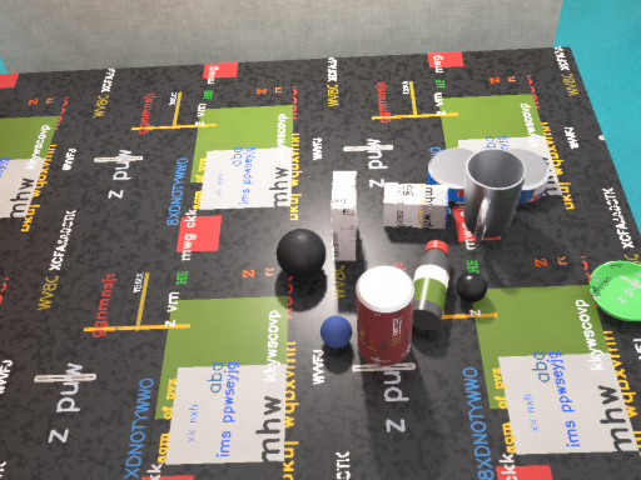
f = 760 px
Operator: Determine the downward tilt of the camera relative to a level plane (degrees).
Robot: 49
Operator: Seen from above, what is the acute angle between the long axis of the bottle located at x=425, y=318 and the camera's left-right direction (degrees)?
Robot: 76
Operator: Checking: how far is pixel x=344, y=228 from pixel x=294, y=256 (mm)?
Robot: 76
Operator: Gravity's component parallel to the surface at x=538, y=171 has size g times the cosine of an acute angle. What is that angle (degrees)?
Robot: 89
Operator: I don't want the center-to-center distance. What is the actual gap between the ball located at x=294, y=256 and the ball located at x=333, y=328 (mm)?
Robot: 72
